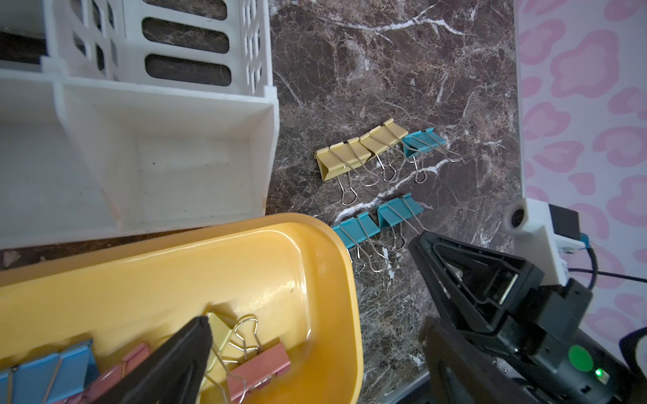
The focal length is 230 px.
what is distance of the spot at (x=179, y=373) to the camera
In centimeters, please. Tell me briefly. The spot at (x=179, y=373) lies at roughly 7.4 centimeters from the camera.
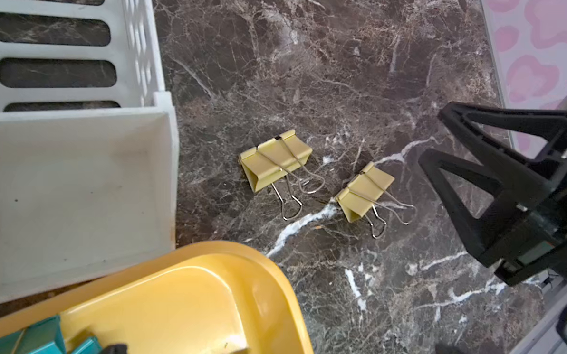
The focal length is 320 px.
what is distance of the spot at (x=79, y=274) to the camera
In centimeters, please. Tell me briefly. The spot at (x=79, y=274) lies at roughly 17.9 centimeters from the camera.
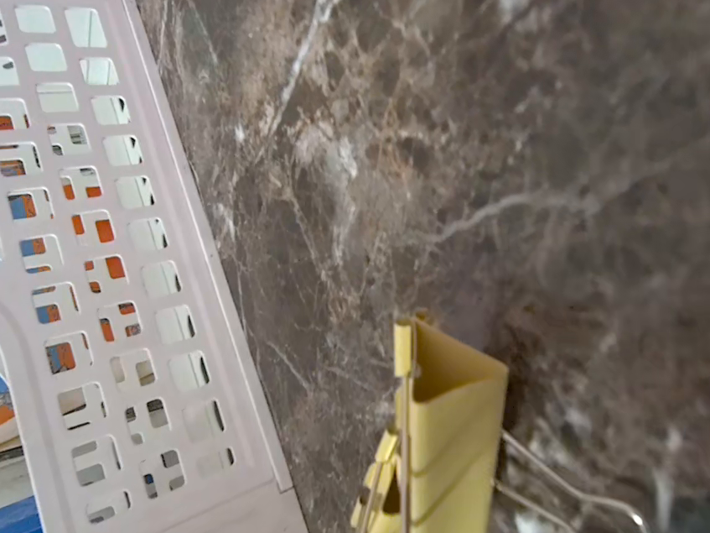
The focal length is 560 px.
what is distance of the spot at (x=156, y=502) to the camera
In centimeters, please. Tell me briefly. The spot at (x=156, y=502) lies at roughly 22.3 centimeters from the camera.
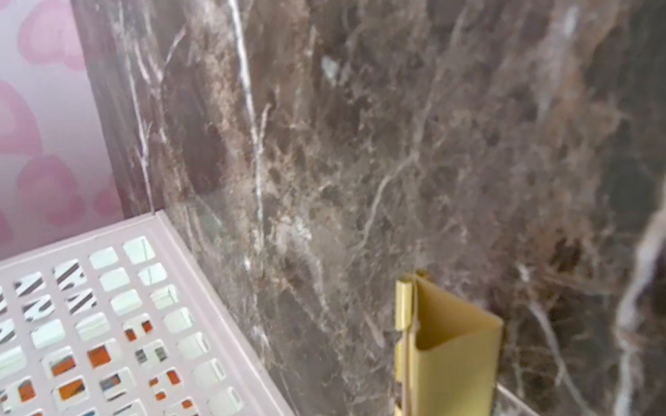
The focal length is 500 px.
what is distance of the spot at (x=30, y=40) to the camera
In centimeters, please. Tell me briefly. The spot at (x=30, y=40) lies at roughly 46.2 centimeters from the camera.
